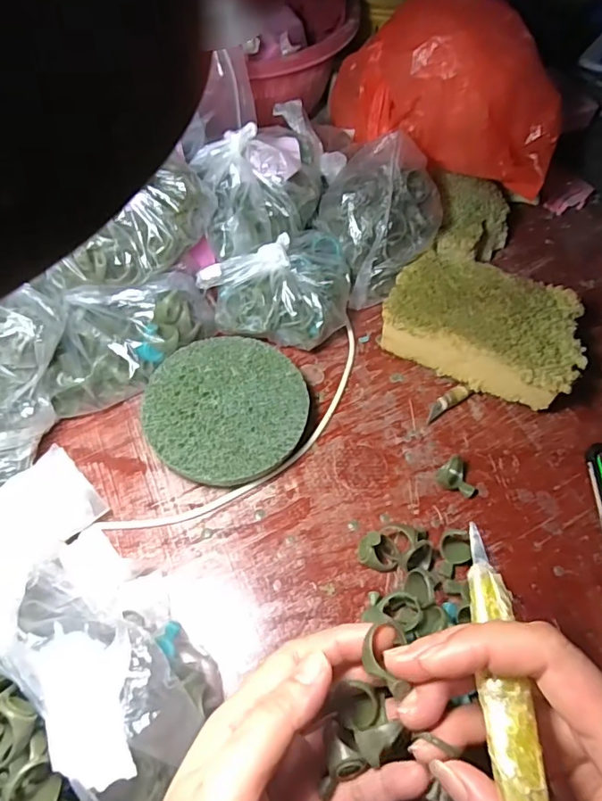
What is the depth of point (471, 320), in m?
0.38
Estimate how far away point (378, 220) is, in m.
0.38
